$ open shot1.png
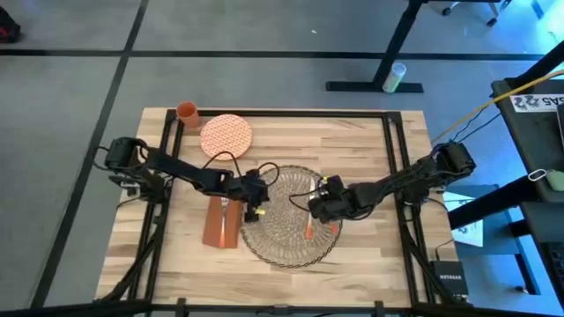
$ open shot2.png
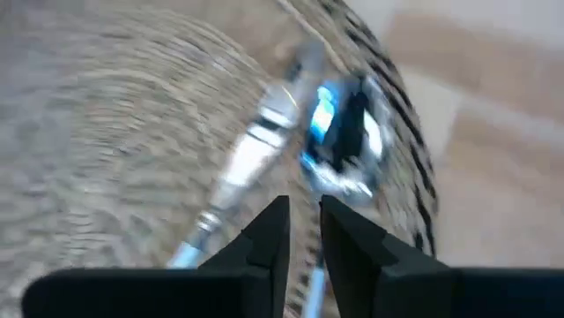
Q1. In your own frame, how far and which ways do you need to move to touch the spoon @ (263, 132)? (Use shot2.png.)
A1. 2.1 centimetres to the left, 1.1 centimetres up, 6.7 centimetres forward

